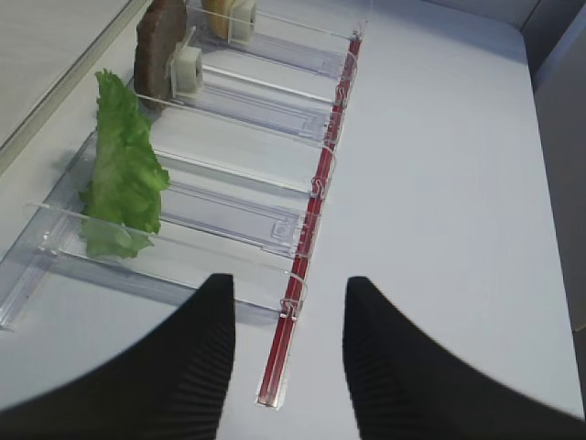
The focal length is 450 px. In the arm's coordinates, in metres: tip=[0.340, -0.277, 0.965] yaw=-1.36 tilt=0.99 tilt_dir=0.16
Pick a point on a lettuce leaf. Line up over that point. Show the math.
Lettuce leaf: at (124, 175)
Going straight down, the gripper lands at: (268, 415)
Gap right in the image ≈ -0.092 m
Gap up in the image ≈ 0.116 m
Image right, in the arm's axes = (cos(yaw), sin(yaw)) = (cos(-1.36), sin(-1.36)) = (0.209, -0.978)
Image up, in the arm's axes = (-sin(yaw), cos(yaw)) = (0.978, 0.209)
Move = gap right × image right + gap up × image up = -0.092 × (0.209, -0.978) + 0.116 × (0.978, 0.209) = (0.094, 0.114) m
Goal = tip + move = (0.340, -0.277) + (0.094, 0.114) = (0.434, -0.163) m
Length of the move = √(0.094² + 0.114²) = 0.148 m
Already lined up (within 0.02 m)? 0.148 ≥ 0.02, so no
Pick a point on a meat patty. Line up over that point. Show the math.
Meat patty: at (157, 50)
Going straight down, the gripper lands at: (268, 415)
Gap right in the image ≈ -0.092 m
Gap up in the image ≈ 0.230 m
Image right, in the arm's axes = (cos(yaw), sin(yaw)) = (cos(-1.36), sin(-1.36)) = (0.209, -0.978)
Image up, in the arm's axes = (-sin(yaw), cos(yaw)) = (0.978, 0.209)
Move = gap right × image right + gap up × image up = -0.092 × (0.209, -0.978) + 0.230 × (0.978, 0.209) = (0.206, 0.138) m
Goal = tip + move = (0.340, -0.277) + (0.206, 0.138) = (0.546, -0.139) m
Length of the move = √(0.206² + 0.138²) = 0.248 m
Already lined up (within 0.02 m)? 0.248 ≥ 0.02, so no
